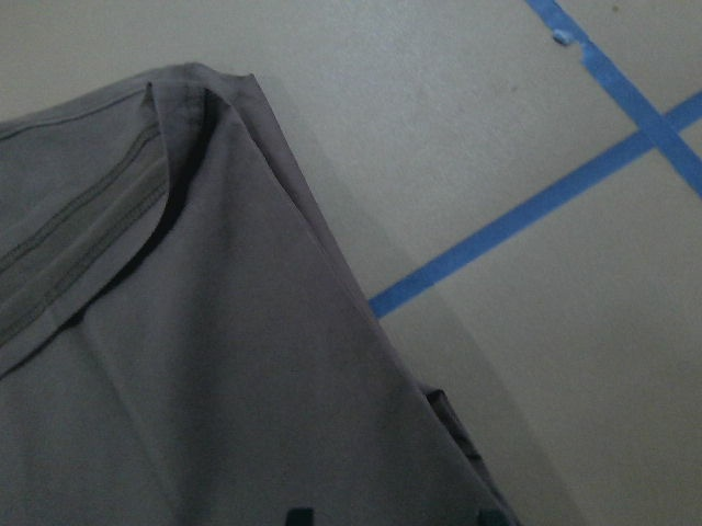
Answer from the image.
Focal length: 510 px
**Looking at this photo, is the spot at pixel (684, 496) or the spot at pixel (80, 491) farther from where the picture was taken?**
spot at pixel (80, 491)

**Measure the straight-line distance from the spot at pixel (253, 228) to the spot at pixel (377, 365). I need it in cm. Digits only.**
8.8

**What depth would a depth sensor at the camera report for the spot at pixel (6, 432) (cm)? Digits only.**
26.1

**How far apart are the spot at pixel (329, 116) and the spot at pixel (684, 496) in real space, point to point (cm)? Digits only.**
21.6

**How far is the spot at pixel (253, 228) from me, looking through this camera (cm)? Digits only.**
24.4

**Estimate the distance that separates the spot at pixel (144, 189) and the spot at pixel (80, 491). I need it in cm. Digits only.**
15.3

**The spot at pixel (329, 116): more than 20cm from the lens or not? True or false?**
true

